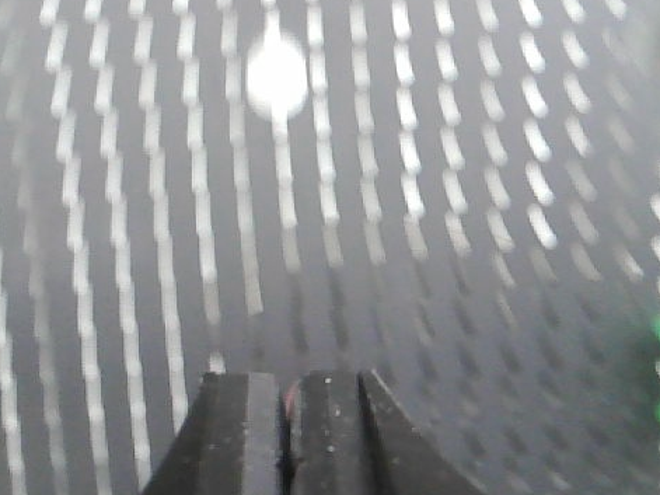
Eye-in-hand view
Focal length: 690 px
Q1. the camera and the spot at pixel 212,212 less than 50 centimetres apart?
A1. yes

Q2. Which of the spot at pixel 34,389 and the spot at pixel 210,449 is at the greater distance from the camera?
A2. spot at pixel 34,389

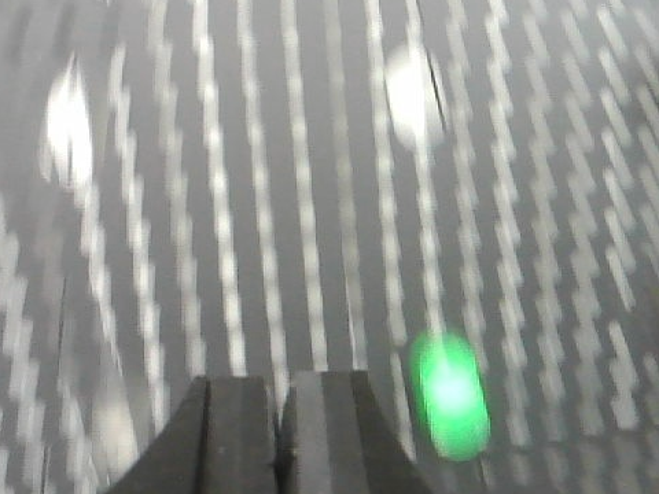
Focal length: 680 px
Q3. the camera and the spot at pixel 192,412 less than 23 centimetres apart?
A3. yes

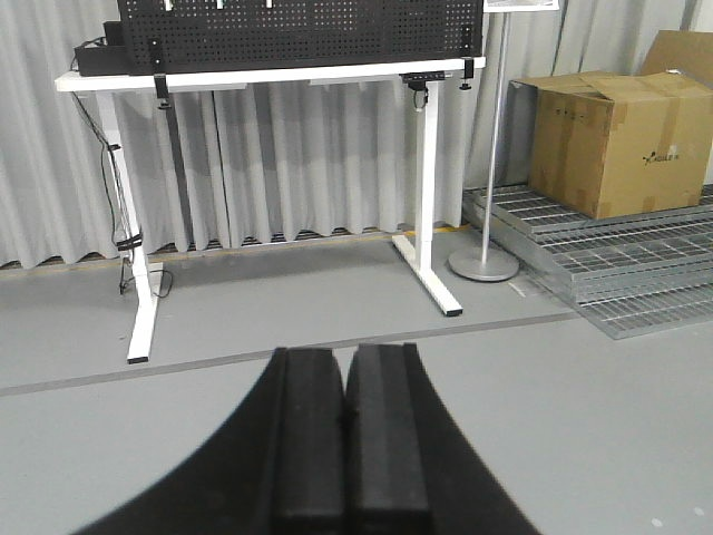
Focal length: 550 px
Q4. the camera and the spot at pixel 32,394 less than 100 centimetres apart?
A4. no

